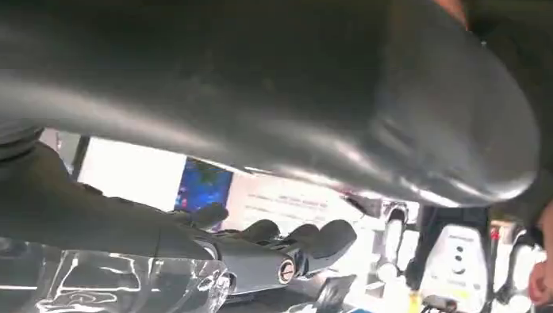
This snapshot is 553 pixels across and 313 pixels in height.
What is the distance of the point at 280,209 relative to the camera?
24.293 feet

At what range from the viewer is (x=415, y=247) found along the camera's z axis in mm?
1718

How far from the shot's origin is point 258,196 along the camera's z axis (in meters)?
7.520

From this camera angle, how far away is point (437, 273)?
1.601 m

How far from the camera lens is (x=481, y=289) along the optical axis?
5.123 feet

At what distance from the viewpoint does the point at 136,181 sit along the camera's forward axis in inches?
136.34

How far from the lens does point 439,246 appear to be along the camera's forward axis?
160.2 cm

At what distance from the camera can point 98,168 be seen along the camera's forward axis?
3.167 metres

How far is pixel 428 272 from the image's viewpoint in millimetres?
1611
